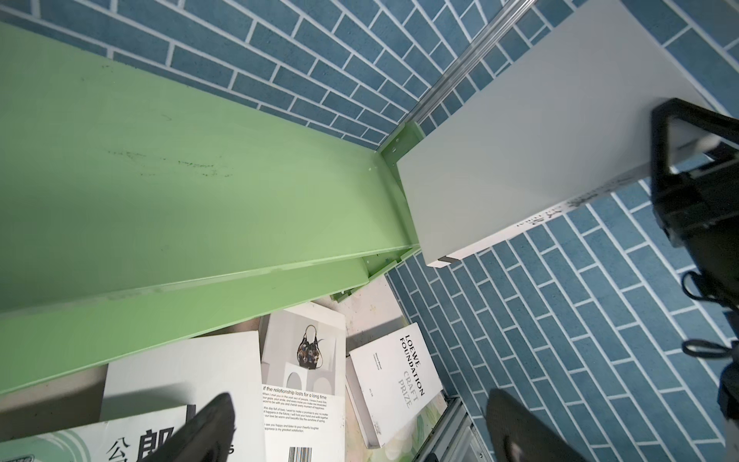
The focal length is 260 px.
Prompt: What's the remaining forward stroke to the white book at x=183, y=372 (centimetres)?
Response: 18.1

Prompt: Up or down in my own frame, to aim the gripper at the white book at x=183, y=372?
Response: down

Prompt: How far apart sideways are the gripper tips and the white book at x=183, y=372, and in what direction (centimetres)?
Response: left by 22.9

